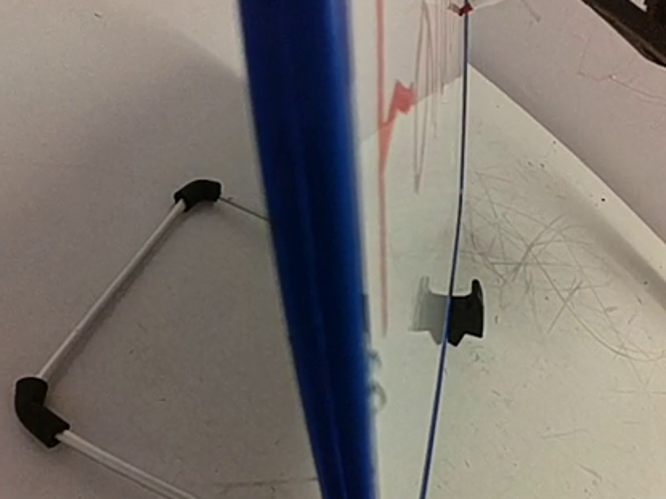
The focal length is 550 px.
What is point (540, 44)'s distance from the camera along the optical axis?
0.658 metres

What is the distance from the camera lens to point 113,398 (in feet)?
0.615

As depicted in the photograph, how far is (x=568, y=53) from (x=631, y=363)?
44.2cm

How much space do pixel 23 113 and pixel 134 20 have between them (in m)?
0.153

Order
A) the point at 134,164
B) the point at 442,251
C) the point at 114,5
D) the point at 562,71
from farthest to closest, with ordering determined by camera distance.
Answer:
1. the point at 562,71
2. the point at 114,5
3. the point at 442,251
4. the point at 134,164

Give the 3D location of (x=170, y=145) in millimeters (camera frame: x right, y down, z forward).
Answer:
(-93, -60, 300)

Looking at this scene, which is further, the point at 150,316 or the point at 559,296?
the point at 559,296

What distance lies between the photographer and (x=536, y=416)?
0.288 meters

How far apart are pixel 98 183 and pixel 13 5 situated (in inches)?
7.57

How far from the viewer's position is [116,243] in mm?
236

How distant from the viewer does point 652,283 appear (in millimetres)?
515

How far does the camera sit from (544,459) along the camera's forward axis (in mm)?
267

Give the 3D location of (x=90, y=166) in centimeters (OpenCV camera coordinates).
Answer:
(-12.4, -4.3, 26.0)

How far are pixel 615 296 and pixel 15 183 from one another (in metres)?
0.466

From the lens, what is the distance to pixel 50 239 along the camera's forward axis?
22.0 cm

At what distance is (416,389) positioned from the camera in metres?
0.256

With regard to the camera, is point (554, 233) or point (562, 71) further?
point (562, 71)

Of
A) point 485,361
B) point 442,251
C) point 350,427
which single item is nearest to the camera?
point 350,427

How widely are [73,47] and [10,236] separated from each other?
0.564ft

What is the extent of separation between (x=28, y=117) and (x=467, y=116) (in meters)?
0.429

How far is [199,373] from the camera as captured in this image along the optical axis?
21.3cm

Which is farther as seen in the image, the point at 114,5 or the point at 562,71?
the point at 562,71

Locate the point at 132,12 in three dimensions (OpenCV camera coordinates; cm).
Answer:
(-15.9, -18.6, 38.3)
